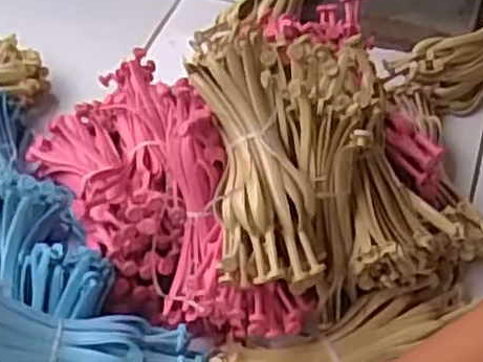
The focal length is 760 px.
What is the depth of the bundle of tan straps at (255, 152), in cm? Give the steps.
Edges: (230, 22), (277, 280)
Actual size ≈ 20.6 cm
Size in the image = √((277 − 230)² + (280 − 22)²) = 262 px
Depth = focal length × actual size ÷ size in the image = 760 × 20.6 ÷ 262 = 59.8 cm
